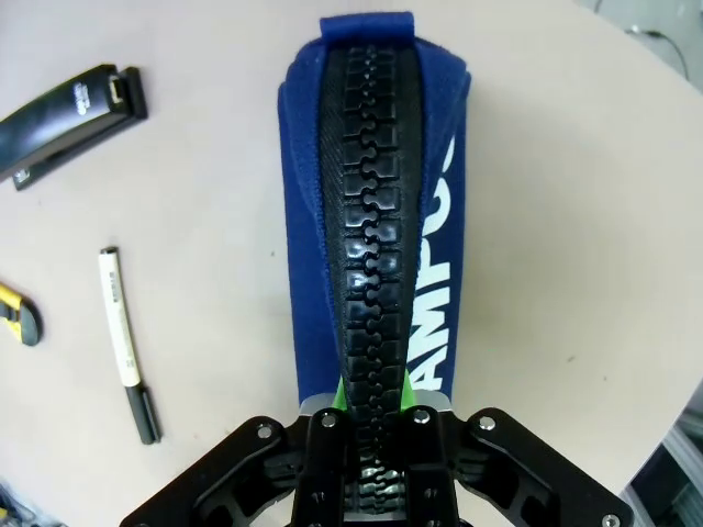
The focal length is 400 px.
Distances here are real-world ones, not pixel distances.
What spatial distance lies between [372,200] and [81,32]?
0.222 m

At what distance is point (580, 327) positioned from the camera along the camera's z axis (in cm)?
19.5

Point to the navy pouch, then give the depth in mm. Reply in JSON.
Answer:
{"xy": [319, 198], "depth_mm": 95}

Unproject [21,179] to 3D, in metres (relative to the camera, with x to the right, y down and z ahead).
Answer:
(-0.214, -0.059, 0.192)

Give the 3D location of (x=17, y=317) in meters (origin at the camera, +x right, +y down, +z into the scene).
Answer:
(-0.245, 0.034, 0.219)

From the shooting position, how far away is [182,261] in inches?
7.97

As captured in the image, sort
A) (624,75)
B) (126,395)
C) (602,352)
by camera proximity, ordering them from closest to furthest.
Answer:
1. (624,75)
2. (602,352)
3. (126,395)

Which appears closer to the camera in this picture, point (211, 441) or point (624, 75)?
point (624, 75)

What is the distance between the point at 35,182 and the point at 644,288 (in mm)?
376

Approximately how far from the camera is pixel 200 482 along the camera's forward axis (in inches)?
3.22

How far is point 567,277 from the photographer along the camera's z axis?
0.615ft

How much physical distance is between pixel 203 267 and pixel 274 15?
13.3cm

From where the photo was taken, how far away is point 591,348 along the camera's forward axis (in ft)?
0.649

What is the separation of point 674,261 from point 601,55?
0.404 feet

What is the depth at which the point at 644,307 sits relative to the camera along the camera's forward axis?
189 mm

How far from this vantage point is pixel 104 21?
0.546 ft

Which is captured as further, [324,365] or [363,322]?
[324,365]

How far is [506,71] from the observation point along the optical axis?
0.163 meters
